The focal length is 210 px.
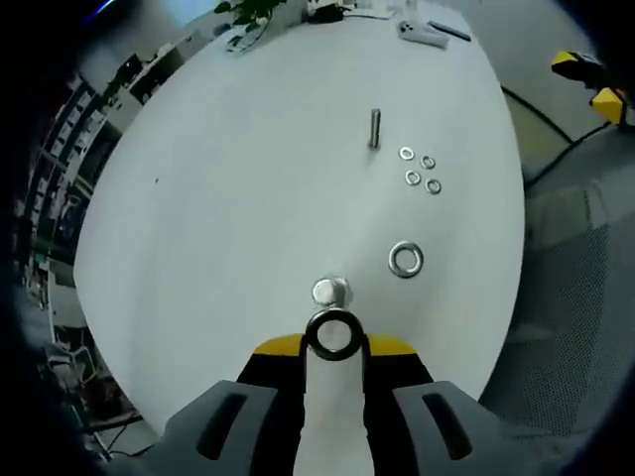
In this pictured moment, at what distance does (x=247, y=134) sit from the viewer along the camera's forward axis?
269 millimetres

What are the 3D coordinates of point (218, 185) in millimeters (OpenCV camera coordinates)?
(-155, -77, 251)

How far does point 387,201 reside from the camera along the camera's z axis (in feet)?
0.70

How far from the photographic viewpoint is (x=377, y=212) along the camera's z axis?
0.21 metres

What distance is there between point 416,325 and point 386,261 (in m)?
0.07

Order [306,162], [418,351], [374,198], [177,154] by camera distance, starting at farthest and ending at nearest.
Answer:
1. [177,154]
2. [306,162]
3. [374,198]
4. [418,351]

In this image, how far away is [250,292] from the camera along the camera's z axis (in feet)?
0.69

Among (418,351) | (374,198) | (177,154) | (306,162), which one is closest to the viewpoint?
(418,351)

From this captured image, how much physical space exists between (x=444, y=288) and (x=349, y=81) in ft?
1.11

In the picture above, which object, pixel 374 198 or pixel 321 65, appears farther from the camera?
pixel 321 65

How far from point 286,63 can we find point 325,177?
33.4 cm

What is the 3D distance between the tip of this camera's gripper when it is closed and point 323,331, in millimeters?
77

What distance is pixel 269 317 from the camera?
20.0 cm

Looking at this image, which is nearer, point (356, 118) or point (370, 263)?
point (370, 263)

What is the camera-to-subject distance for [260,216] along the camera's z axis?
0.753 feet

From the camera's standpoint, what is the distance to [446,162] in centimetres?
21.9

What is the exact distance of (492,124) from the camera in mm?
228

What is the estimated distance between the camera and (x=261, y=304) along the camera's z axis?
205mm

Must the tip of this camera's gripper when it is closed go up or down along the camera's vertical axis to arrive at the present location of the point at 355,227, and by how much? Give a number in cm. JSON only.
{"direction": "up", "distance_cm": 6.5}

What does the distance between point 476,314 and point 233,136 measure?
40.3 centimetres

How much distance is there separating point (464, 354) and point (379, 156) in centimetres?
24.3

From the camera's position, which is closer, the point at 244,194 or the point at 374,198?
the point at 374,198

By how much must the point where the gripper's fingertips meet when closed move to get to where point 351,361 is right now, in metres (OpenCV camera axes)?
(0.021, 0.065, 0.056)

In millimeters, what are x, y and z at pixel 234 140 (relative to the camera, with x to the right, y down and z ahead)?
(-150, -156, 270)

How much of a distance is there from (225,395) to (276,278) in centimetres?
16.4

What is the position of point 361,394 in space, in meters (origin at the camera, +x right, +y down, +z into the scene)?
(0.029, 0.152, 0.170)

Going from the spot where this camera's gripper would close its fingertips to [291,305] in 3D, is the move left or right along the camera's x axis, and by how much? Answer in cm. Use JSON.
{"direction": "left", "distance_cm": 3.9}
